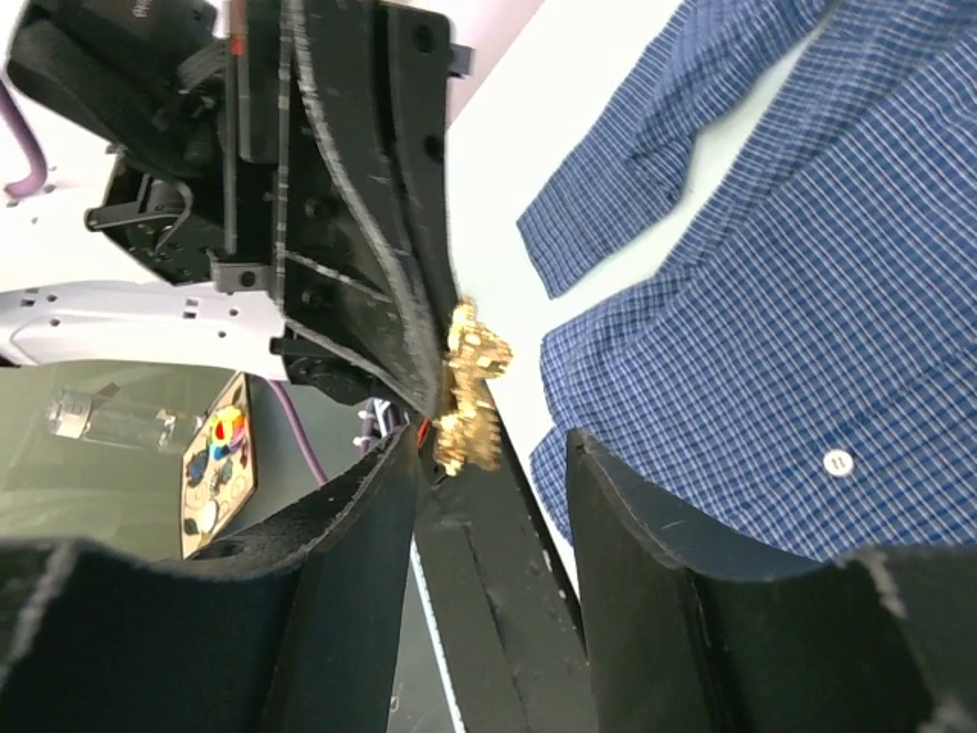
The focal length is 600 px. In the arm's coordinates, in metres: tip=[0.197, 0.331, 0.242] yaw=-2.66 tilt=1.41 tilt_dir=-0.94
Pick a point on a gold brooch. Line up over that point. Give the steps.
Gold brooch: at (480, 358)
Going straight down, the gripper lands at: (490, 437)
Gap right in the picture ~ 0.006 m
Gap up in the picture ~ 0.016 m
Picture right, in the arm's axes = (cos(yaw), sin(yaw)) = (cos(-2.66), sin(-2.66)) = (-0.886, -0.463)
Picture up, in the arm's axes = (-sin(yaw), cos(yaw)) = (0.463, -0.886)
Move = gap right * picture right + gap up * picture up = 0.006 * (-0.886, -0.463) + 0.016 * (0.463, -0.886) = (0.002, -0.017) m
Target = tip + move = (0.197, 0.331) + (0.002, -0.017) = (0.199, 0.314) m
Length of the move = sqrt(0.002**2 + (-0.017)**2) = 0.017 m
Already lined up (within 0.02 m)? 0.017 < 0.02, so yes
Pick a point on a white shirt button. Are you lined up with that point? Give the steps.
White shirt button: at (840, 464)
Going straight down, the gripper lands at: (490, 437)
Gap right in the picture ~ 0.025 m
Gap up in the picture ~ 0.037 m (measured in the arm's xy plane; from this camera angle, the point appears below the landing spot)
Picture right, in the arm's axes = (cos(yaw), sin(yaw)) = (cos(-2.66), sin(-2.66)) = (-0.886, -0.463)
Picture up, in the arm's axes = (-sin(yaw), cos(yaw)) = (0.463, -0.886)
Move = gap right * picture right + gap up * picture up = 0.025 * (-0.886, -0.463) + 0.037 * (0.463, -0.886) = (-0.005, -0.044) m
Target = tip + move = (0.197, 0.331) + (-0.005, -0.044) = (0.192, 0.287) m
Length of the move = sqrt((-0.005)**2 + (-0.044)**2) = 0.044 m
Lined up (within 0.02 m)? 0.044 >= 0.02, so no
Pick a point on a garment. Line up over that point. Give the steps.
Garment: at (802, 329)
Going straight down, the gripper lands at: (490, 437)
Gap right in the picture ~ 0.027 m
Gap up in the picture ~ 0.110 m
Picture right, in the arm's axes = (cos(yaw), sin(yaw)) = (cos(-2.66), sin(-2.66)) = (-0.886, -0.463)
Picture up, in the arm's axes = (-sin(yaw), cos(yaw)) = (0.463, -0.886)
Move = gap right * picture right + gap up * picture up = 0.027 * (-0.886, -0.463) + 0.110 * (0.463, -0.886) = (0.027, -0.110) m
Target = tip + move = (0.197, 0.331) + (0.027, -0.110) = (0.224, 0.221) m
Length of the move = sqrt(0.027**2 + (-0.110)**2) = 0.113 m
Already lined up (within 0.02 m)? 0.113 >= 0.02, so no
